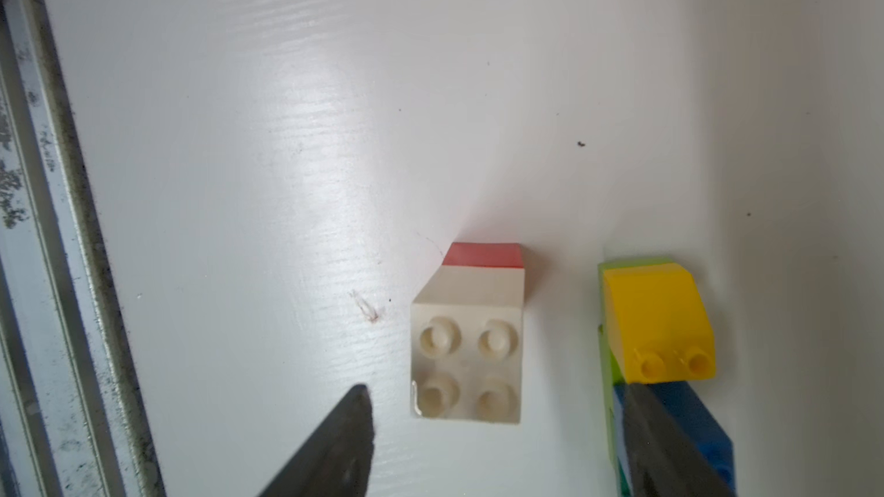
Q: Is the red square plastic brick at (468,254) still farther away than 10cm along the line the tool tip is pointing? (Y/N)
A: N
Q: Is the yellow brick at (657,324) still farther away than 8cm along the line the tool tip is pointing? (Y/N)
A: N
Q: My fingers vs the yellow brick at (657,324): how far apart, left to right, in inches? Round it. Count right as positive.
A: +2
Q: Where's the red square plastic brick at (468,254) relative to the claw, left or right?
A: left
